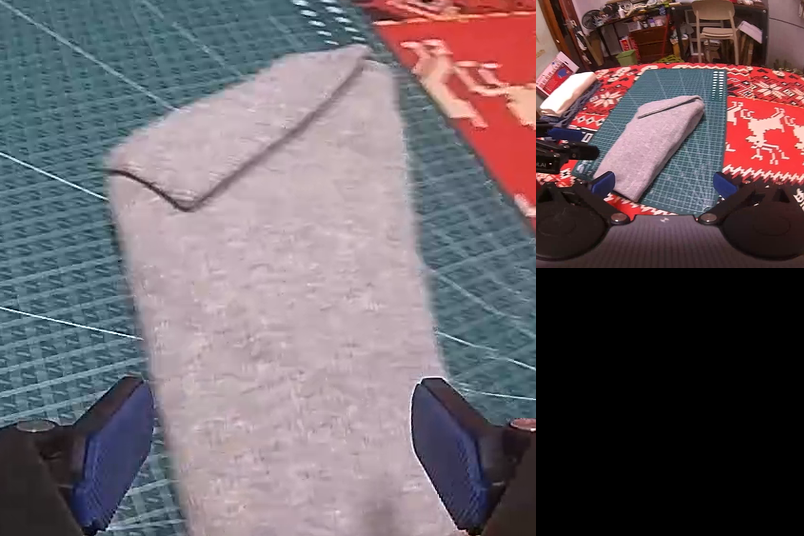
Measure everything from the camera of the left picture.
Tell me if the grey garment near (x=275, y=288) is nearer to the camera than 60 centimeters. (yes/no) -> yes
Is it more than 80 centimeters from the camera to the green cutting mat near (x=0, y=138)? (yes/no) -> no
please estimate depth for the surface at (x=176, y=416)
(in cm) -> about 23.7 centimeters
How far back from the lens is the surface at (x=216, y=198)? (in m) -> about 0.275 meters
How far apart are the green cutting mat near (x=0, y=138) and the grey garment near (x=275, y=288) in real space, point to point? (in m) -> about 0.172 meters
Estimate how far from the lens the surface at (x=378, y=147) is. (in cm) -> about 30.0 centimeters
